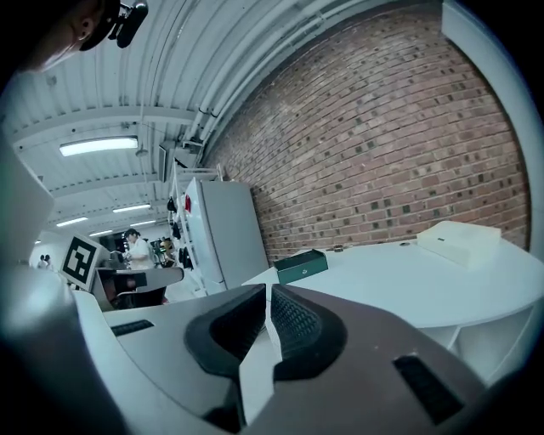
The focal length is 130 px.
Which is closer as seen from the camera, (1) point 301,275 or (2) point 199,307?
(2) point 199,307

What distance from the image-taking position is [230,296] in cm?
8.5

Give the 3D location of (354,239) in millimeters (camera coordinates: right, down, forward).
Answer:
(556, 129, 758)

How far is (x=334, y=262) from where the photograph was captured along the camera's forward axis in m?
0.624

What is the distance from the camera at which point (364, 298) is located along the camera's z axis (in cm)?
30.3

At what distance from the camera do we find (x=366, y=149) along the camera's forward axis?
0.612 meters

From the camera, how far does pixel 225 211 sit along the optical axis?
1053 mm

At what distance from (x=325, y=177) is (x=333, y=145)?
22.2 centimetres

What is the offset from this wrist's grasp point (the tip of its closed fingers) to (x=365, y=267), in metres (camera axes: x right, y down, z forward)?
(0.423, 0.155, 0.363)

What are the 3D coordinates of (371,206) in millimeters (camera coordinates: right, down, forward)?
(615, -82, 656)

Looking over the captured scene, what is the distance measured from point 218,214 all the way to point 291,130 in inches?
36.12

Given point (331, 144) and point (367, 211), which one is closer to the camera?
point (367, 211)

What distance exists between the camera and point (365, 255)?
0.581 m

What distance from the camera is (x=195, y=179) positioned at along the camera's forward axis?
0.906 meters

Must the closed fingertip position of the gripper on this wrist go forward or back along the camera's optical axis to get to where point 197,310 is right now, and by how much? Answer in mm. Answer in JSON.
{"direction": "back", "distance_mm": 46}

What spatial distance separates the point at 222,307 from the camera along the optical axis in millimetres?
67

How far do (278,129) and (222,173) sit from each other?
3.536 ft

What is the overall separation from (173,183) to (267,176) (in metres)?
1.287

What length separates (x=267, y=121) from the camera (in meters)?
1.074

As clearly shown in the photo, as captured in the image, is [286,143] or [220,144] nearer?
[286,143]

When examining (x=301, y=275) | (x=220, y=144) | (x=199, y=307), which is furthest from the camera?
(x=220, y=144)

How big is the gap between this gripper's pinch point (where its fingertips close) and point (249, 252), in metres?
1.078

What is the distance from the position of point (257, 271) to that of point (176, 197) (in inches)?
65.40

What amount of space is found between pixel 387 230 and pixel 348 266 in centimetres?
37.0

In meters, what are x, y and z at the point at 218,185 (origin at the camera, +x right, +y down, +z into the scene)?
(-0.440, -0.293, 1.047)

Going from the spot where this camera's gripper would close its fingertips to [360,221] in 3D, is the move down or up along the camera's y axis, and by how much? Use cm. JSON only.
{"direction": "up", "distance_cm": 4.2}

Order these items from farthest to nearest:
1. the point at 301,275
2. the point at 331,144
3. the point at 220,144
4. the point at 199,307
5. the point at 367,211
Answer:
the point at 220,144 → the point at 331,144 → the point at 367,211 → the point at 301,275 → the point at 199,307
